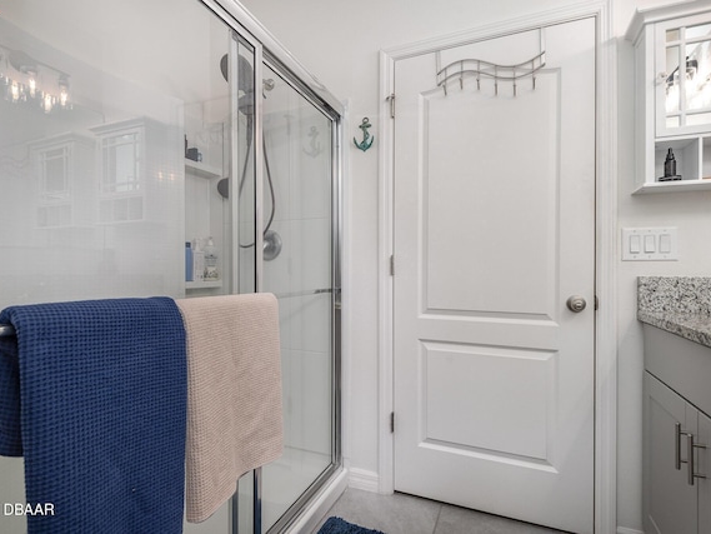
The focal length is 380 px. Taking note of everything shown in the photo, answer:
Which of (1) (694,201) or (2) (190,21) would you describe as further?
(1) (694,201)

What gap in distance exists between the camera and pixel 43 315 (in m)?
0.56

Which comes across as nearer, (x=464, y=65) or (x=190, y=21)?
(x=190, y=21)

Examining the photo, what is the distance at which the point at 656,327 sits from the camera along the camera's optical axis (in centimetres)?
125

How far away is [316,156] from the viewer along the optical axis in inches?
66.5

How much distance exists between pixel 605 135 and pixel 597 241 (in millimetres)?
392

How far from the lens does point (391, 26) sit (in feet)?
5.65

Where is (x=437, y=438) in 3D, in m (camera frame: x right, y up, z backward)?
(0.35, -0.74, -1.66)

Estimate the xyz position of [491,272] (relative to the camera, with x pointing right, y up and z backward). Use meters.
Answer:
(0.56, -0.02, -1.57)

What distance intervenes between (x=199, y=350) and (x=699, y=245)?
1.61m

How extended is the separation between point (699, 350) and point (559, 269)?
21.9 inches

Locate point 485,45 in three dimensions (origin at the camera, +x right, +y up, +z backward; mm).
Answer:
(536, 914, -1587)

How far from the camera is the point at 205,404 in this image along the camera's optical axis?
800mm

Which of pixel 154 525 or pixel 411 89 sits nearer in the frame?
pixel 154 525

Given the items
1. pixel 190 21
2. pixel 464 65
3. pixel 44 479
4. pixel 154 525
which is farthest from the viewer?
pixel 464 65

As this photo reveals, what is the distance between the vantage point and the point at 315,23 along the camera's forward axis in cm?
187

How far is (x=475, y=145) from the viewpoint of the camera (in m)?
1.59

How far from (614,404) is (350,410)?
1065 millimetres

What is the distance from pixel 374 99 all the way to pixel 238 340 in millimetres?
1314

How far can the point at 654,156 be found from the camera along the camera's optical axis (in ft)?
4.23

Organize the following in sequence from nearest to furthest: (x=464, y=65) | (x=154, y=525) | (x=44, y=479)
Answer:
(x=44, y=479) < (x=154, y=525) < (x=464, y=65)

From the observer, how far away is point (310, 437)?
64.2 inches

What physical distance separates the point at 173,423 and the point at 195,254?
47 cm
